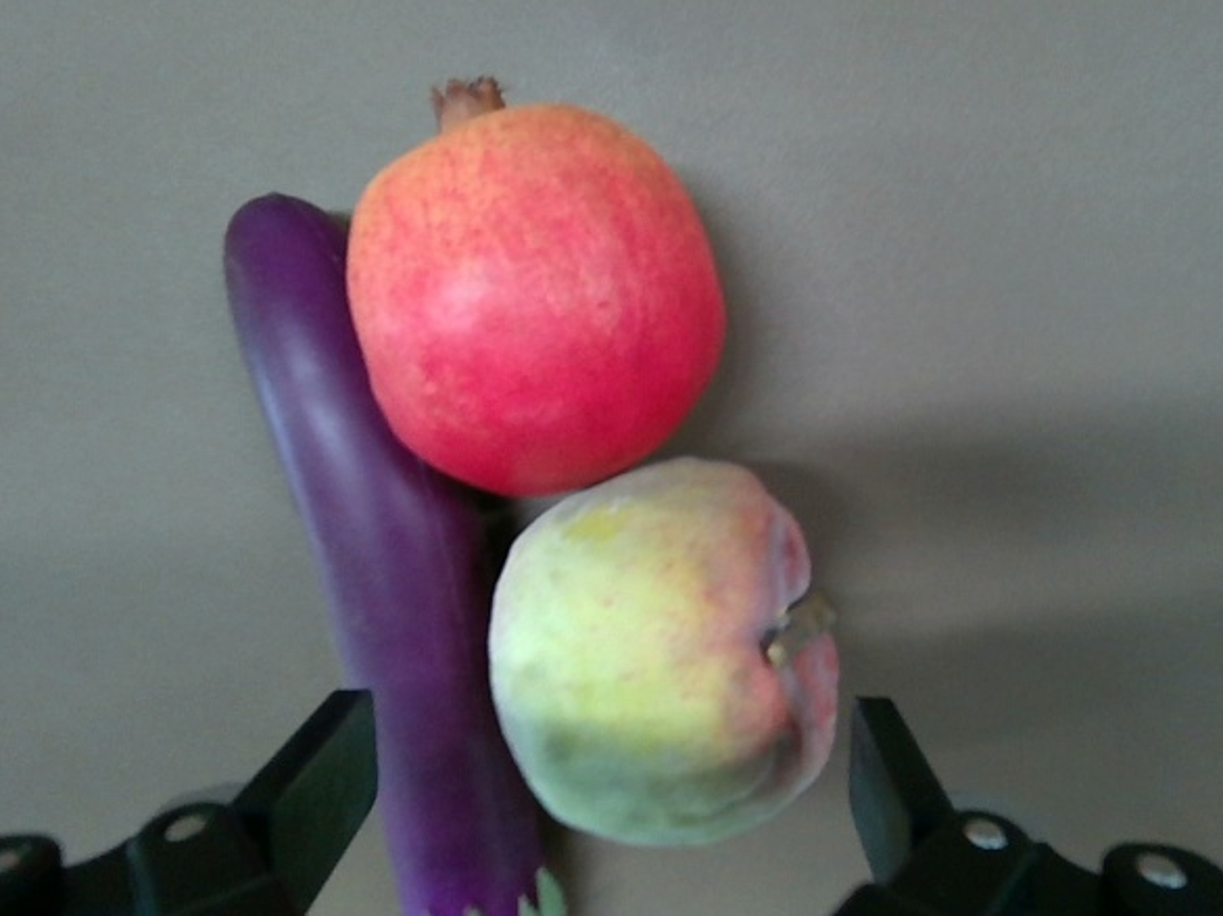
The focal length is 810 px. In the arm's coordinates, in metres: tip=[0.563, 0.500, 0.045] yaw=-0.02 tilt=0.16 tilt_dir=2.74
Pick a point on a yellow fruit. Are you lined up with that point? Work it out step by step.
Yellow fruit: pixel (658, 654)
Going straight down, the gripper lands at: (620, 712)
Gap right in the picture ≈ 0.011 m
Gap up in the picture ≈ 0.018 m
Picture right, in the arm's axes = (cos(yaw), sin(yaw)) = (cos(-0.02), sin(-0.02)) = (1.000, -0.020)
Picture up, in the arm's axes = (-sin(yaw), cos(yaw)) = (0.020, 1.000)
Move = gap right × picture right + gap up × picture up = 0.011 × (1.000, -0.020) + 0.018 × (0.020, 1.000) = (0.011, 0.018) m
New position = tip + move = (0.563, 0.500) + (0.011, 0.018) = (0.574, 0.518) m
Distance to move = √(0.011² + 0.018²) = 0.021 m
Lined up (within 0.02 m)? 0.021 ≥ 0.02, so no
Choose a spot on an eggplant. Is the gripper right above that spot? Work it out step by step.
Eggplant: pixel (387, 564)
Going straight down, the gripper lands at: (620, 712)
Gap right in the picture ≈ -0.053 m
Gap up in the picture ≈ 0.028 m
Picture right, in the arm's axes = (cos(yaw), sin(yaw)) = (cos(-0.02), sin(-0.02)) = (1.000, -0.020)
Picture up, in the arm's axes = (-sin(yaw), cos(yaw)) = (0.020, 1.000)
Move = gap right × picture right + gap up × picture up = -0.053 × (1.000, -0.020) + 0.028 × (0.020, 1.000) = (-0.052, 0.029) m
New position = tip + move = (0.563, 0.500) + (-0.052, 0.029) = (0.511, 0.529) m
Distance to move = √((-0.052)² + 0.029²) = 0.060 m
Lined up (within 0.02 m)? 0.060 ≥ 0.02, so no
